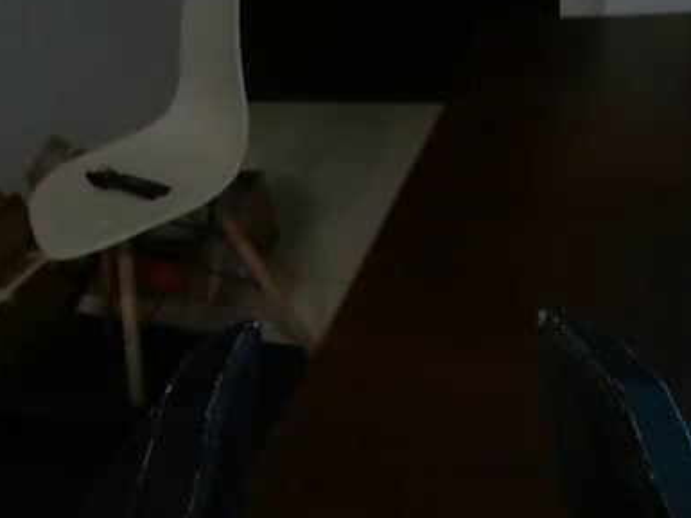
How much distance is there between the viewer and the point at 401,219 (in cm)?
39.6

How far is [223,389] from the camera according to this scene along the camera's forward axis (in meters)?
0.090

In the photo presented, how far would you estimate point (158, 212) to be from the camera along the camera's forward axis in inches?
41.46

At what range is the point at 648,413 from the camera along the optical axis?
8.1 cm

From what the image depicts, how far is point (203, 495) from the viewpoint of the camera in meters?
0.075

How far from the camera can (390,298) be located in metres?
0.340

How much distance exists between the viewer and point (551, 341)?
0.350ft

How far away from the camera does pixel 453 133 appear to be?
47.5 centimetres

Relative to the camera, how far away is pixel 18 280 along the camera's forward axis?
54.25 inches
